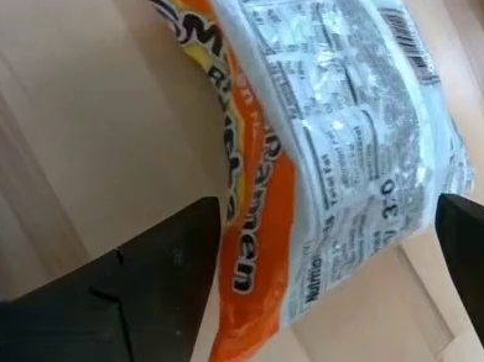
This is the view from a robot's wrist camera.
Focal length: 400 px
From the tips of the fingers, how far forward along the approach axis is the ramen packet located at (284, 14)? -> Around 10 millimeters
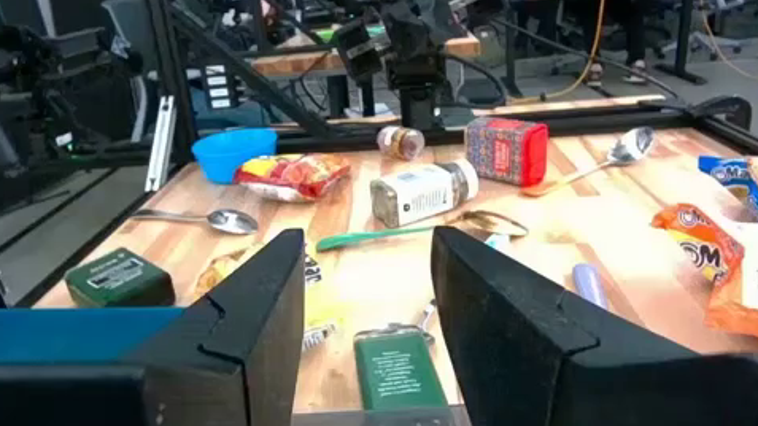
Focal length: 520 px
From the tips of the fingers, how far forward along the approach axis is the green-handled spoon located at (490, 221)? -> Around 342 millimeters
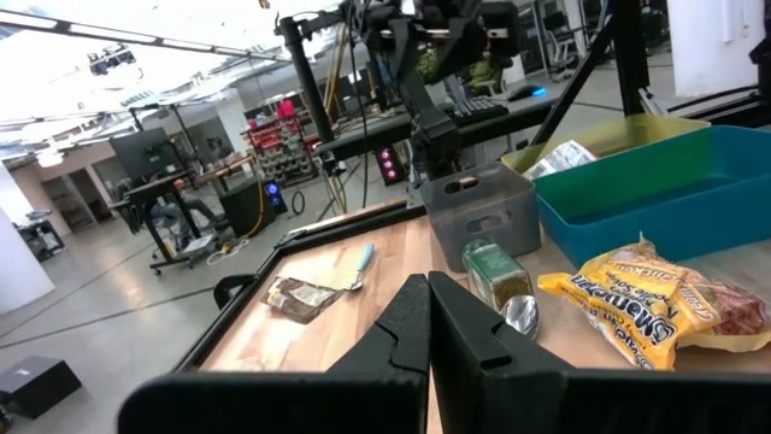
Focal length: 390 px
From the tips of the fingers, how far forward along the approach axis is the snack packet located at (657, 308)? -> Around 135 millimeters
